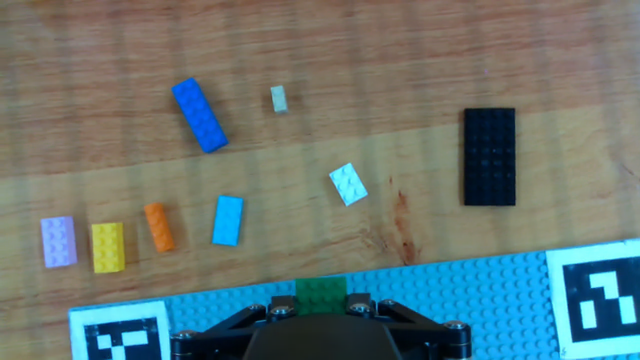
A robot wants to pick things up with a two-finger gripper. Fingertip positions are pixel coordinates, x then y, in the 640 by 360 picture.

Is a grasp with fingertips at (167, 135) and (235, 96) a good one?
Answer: Yes

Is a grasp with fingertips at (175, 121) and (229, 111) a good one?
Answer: Yes

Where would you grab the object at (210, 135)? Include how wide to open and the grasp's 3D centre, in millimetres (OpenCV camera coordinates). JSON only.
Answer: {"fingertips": [[175, 131], [229, 103]], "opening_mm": 39, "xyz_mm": [-79, -45, 293]}

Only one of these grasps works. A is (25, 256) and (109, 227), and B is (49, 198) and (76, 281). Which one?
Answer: B

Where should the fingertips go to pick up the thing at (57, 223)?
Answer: [[59, 286], [67, 196]]

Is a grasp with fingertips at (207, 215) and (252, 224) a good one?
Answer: Yes

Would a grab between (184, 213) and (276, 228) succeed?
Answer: Yes

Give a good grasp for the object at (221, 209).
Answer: [[201, 215], [259, 224]]

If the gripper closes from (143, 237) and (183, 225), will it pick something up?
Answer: Yes

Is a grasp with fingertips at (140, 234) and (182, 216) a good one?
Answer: Yes

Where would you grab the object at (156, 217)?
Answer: [[143, 187], [182, 264]]

